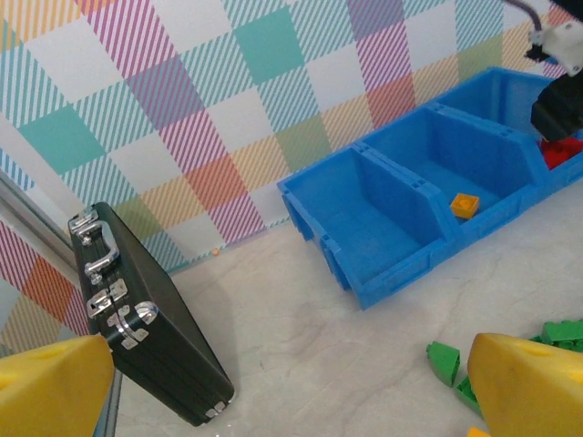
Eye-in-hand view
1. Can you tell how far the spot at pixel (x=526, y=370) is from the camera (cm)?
7.2
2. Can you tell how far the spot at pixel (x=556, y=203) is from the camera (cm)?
52.1
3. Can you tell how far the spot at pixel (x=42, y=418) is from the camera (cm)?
6.8
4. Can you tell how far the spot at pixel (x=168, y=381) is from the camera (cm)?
37.3
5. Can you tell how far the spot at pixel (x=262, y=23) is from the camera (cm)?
52.3
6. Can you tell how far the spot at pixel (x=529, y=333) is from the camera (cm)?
40.4
